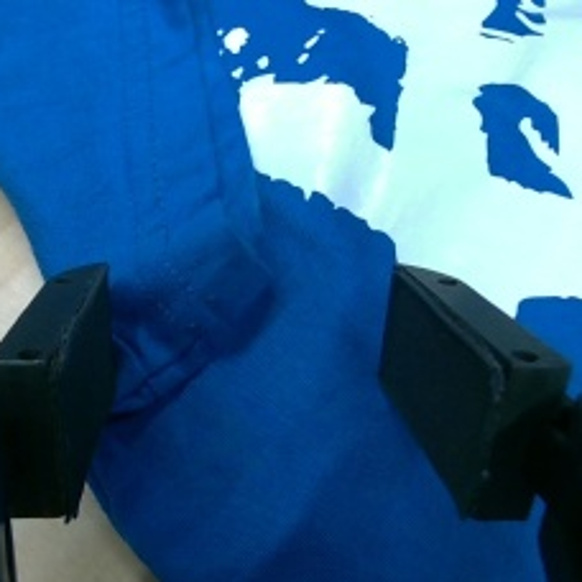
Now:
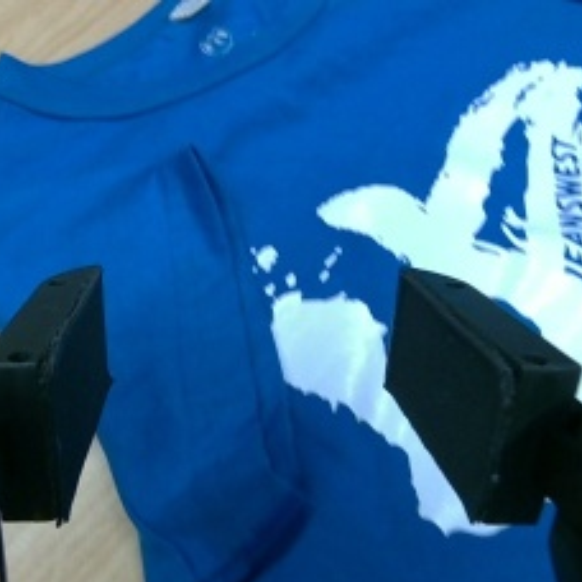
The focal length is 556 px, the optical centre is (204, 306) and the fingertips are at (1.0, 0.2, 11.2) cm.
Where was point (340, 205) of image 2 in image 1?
out of view
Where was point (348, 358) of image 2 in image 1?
[324, 145]
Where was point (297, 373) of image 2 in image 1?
[266, 160]
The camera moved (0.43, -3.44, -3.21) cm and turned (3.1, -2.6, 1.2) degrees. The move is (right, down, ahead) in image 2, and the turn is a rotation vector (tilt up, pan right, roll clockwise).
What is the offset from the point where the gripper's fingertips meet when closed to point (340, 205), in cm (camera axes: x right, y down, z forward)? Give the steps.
In image 1: out of view, so can't triangulate
Depth ~ 17.4 cm
Right of the camera = (x - centre x) * depth / focal length = (340 - 204) * 17.4 / 556 = 4.3 cm
Down from the camera = (y - centre y) * depth / focal length = (205 - 306) * 17.4 / 556 = -3.2 cm
From the fingertips = (right, down, depth) - fingertips = (4.3, -3.2, 17.4) - (1.0, 0.2, 11.2) = (3.3, -3.4, 6.2) cm
If I closed now, would that point be between the fingertips? no
